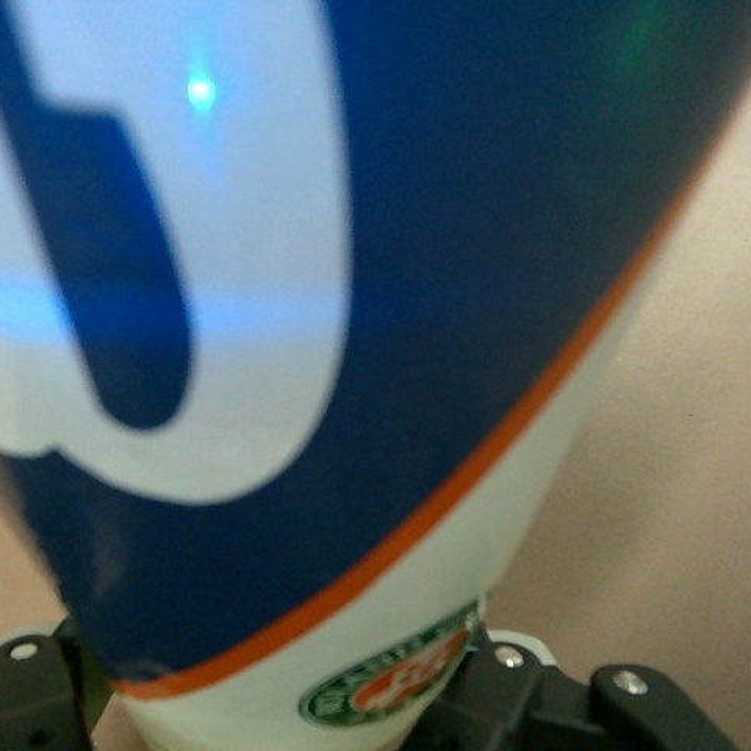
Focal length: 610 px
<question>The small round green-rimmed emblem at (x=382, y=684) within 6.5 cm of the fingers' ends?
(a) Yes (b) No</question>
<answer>b</answer>
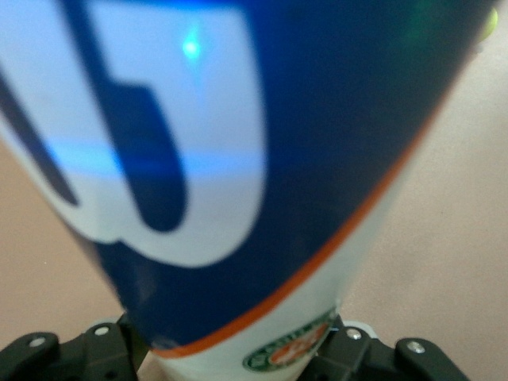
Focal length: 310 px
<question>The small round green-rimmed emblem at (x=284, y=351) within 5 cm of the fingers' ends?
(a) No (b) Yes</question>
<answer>a</answer>
